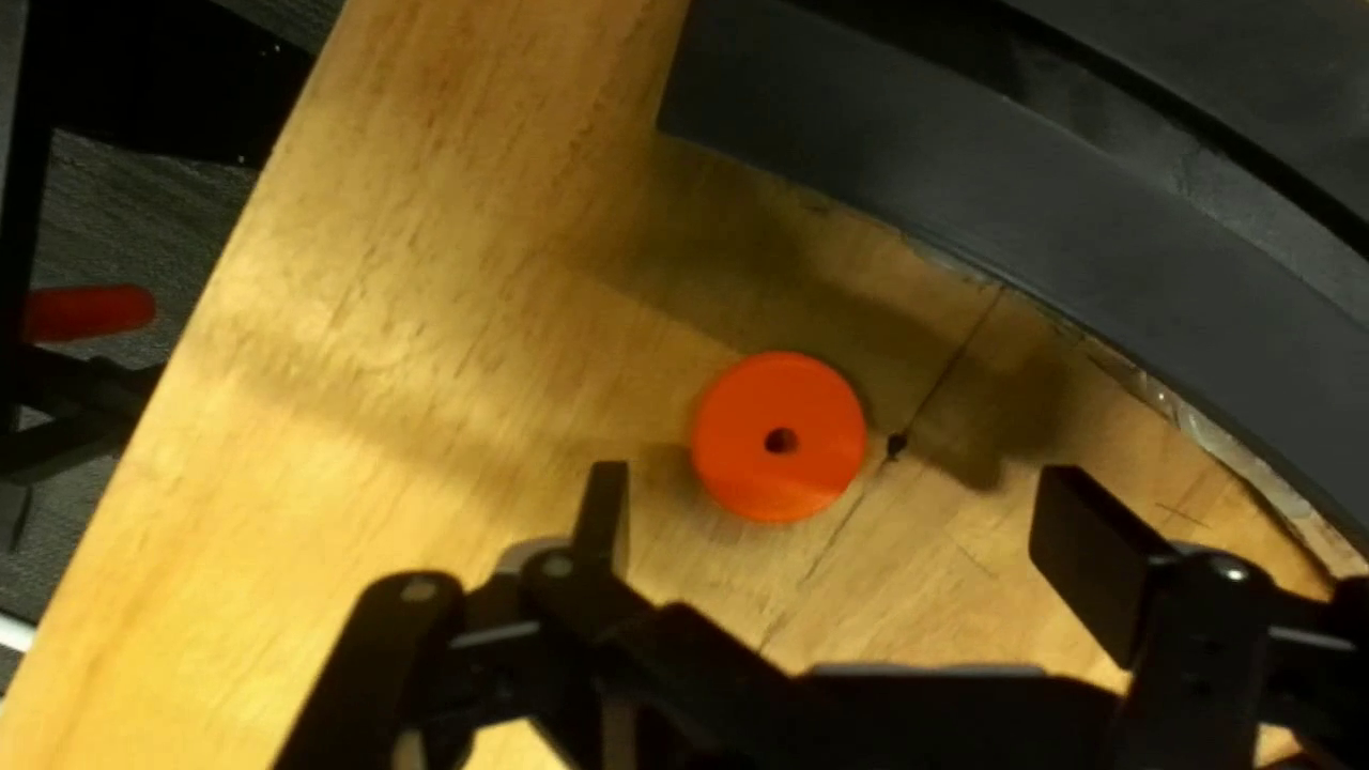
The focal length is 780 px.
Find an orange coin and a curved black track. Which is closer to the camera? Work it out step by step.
Orange coin: at (779, 470), depth ≈ 16.7 cm
Curved black track: at (994, 203), depth ≈ 13.4 cm
Comparison: 13.4 < 16.7
Closer: curved black track
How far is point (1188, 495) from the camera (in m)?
0.187
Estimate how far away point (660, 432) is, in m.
0.173
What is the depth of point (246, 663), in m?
0.178
